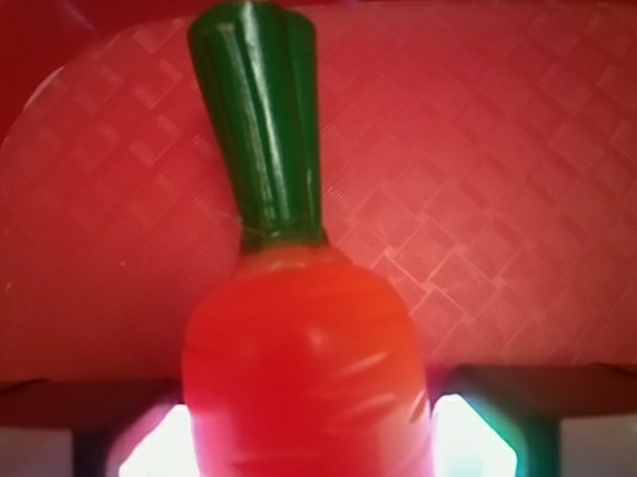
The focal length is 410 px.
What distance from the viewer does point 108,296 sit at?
0.230 ft

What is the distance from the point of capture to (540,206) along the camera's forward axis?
0.070 m

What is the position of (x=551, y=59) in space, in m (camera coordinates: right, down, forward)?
(0.043, -0.033, 0.074)

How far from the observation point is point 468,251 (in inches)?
2.74

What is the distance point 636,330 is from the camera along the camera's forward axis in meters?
0.067

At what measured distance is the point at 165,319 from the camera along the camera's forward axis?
6.9 centimetres

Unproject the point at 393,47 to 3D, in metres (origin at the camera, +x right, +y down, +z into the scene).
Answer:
(0.014, -0.035, 0.075)

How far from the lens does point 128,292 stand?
0.230 ft

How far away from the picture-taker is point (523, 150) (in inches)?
2.83

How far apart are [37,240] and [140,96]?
0.033 m

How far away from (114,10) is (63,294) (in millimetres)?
55

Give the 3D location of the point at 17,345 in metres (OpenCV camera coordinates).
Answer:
(-0.055, 0.019, 0.069)

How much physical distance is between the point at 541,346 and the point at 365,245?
1.36 inches

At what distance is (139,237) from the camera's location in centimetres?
7.1

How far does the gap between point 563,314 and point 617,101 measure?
0.134ft

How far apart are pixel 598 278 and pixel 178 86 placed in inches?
3.27

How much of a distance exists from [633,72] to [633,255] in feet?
0.114

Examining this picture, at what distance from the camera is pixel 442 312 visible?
68mm
